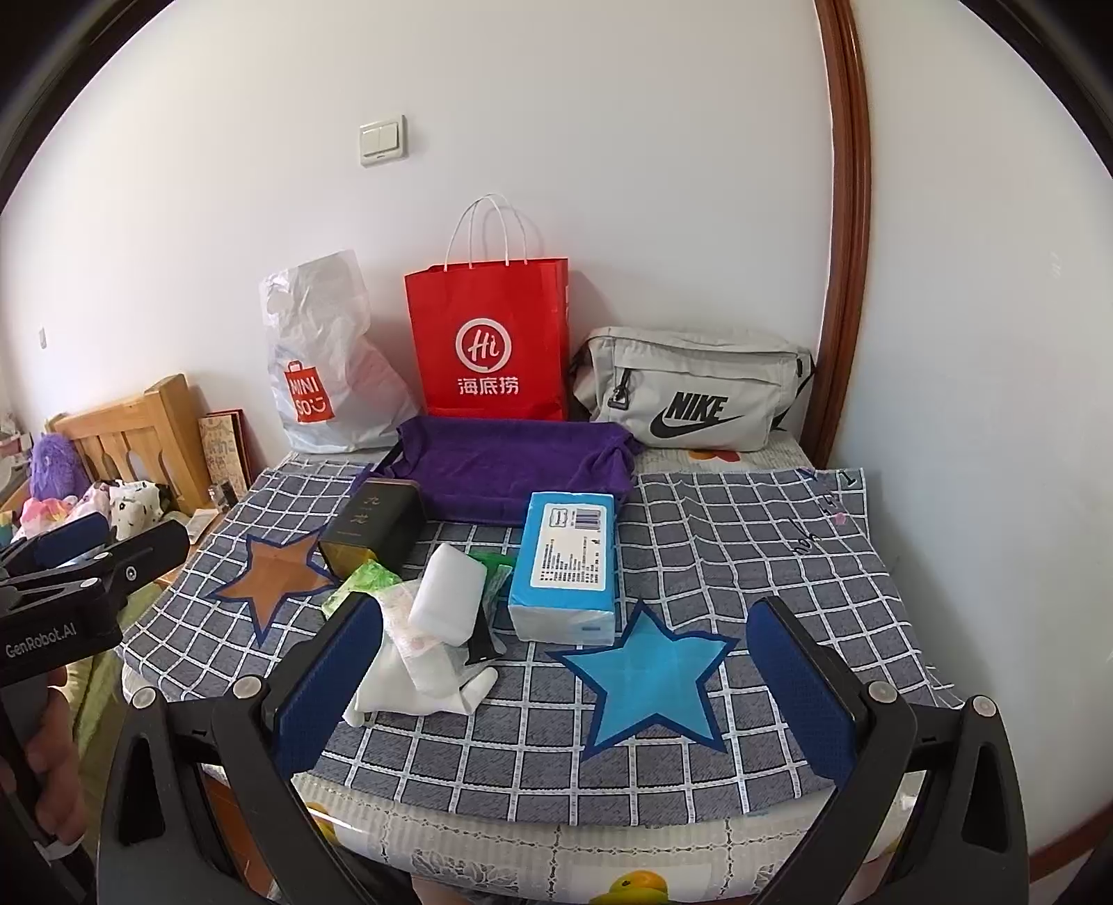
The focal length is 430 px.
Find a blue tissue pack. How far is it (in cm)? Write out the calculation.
Position in the image: (562, 589)
Opposite edges: (515, 566), (614, 570)
Apparent span = sqrt((614 - 515)^2 + (570 - 566)^2) = 99 px
Actual span: about 8.9 cm
Distance = focal length * actual span / apparent span = 430 * 8.9 / 99 = 38.7 cm
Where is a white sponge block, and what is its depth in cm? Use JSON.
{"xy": [446, 604], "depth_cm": 33.2}
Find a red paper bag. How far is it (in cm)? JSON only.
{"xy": [488, 321], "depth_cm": 58.8}
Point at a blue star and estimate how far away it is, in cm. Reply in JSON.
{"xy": [647, 680], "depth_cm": 33.0}
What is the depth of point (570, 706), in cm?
31.3
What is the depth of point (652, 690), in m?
0.320
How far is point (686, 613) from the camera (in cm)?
38.6
